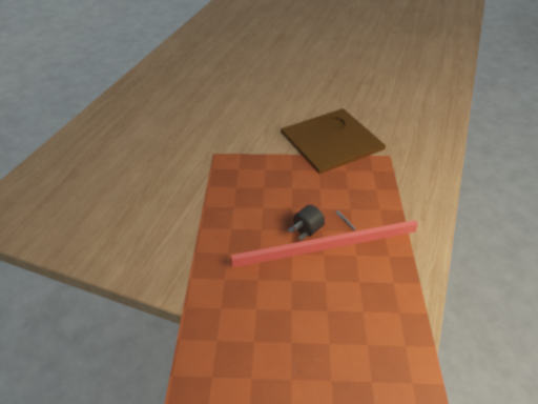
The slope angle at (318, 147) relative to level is 0 deg.
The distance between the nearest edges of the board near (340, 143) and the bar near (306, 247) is 162 mm.
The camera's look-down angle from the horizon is 45 deg.
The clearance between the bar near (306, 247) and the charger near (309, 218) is 9 mm.
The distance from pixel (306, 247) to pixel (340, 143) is 272 mm.
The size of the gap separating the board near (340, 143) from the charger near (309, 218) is 113 mm.
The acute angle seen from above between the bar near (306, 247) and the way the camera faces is 78 deg.
